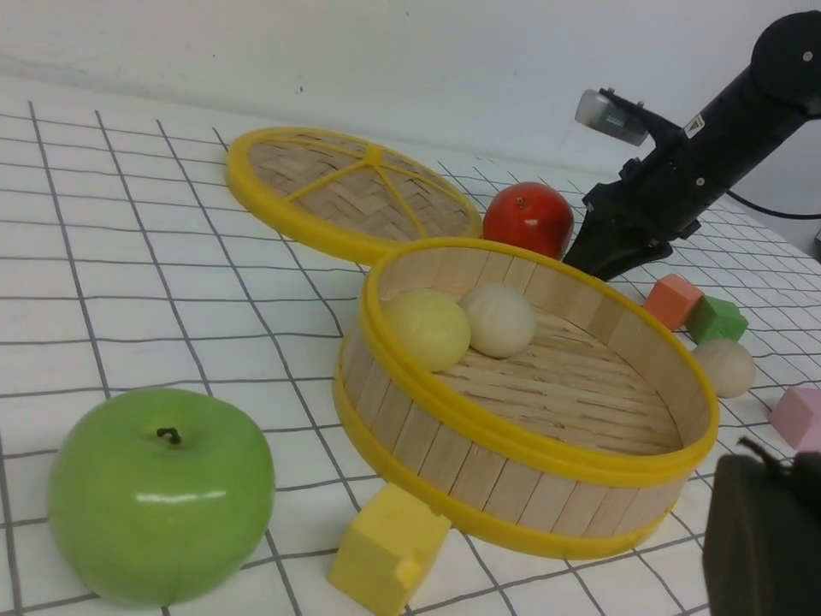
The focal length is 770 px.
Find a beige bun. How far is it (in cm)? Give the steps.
Position in the image: (725, 367)
Endpoints: (711, 339), (744, 393)
Apparent size = sqrt((744 - 711)^2 + (393 - 339)^2) = 63 px
Physical size: about 4.8 cm
Depth = focal length * physical size / apparent size = 770 * 4.8 / 63 = 58.7 cm
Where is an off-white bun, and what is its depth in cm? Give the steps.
Position in the image: (500, 319)
Endpoints: (491, 282), (510, 356)
Apparent size = sqrt((510 - 491)^2 + (356 - 282)^2) = 76 px
Physical size: about 4.8 cm
Depth = focal length * physical size / apparent size = 770 * 4.8 / 76 = 48.6 cm
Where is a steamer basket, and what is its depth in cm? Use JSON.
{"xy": [524, 495], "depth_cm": 36.9}
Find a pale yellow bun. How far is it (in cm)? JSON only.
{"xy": [427, 328], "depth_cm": 42.4}
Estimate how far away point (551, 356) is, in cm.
50.5
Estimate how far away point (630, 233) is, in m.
0.595
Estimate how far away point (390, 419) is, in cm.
38.8
